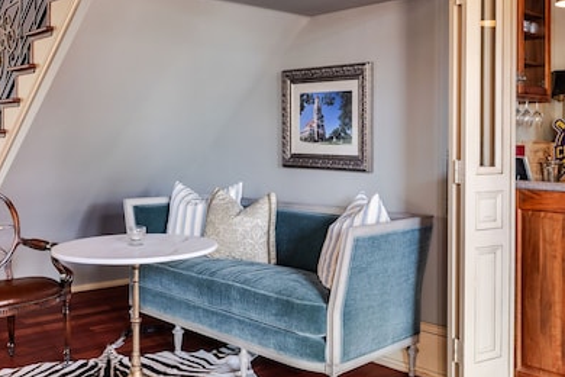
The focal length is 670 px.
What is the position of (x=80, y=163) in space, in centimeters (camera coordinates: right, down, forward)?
(-137, -18, 472)

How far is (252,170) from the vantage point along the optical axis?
482 cm

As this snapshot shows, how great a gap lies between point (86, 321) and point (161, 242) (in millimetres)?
1618

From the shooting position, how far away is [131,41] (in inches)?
153

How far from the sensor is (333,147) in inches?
162

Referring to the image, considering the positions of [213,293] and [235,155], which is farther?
[235,155]

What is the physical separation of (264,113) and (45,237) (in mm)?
1886

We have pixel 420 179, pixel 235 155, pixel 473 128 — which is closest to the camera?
pixel 473 128

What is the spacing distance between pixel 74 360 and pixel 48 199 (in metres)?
1.42

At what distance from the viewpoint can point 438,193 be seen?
11.5ft

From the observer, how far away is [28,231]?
16.6 ft

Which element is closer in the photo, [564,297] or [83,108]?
[564,297]

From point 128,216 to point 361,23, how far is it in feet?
6.30

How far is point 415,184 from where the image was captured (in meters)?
3.63

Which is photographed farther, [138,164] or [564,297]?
[138,164]

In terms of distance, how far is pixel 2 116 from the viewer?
418 centimetres

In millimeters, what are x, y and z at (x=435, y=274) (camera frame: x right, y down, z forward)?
(808, 455, 3523)

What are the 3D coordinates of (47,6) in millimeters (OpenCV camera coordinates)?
(-1311, -1021, 3836)

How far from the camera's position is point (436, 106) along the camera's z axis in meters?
3.48

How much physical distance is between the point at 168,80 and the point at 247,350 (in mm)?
1833

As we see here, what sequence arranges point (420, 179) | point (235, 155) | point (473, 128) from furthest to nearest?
point (235, 155) > point (420, 179) > point (473, 128)

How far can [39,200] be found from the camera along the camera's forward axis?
484 centimetres

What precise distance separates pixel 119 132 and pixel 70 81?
0.72 metres
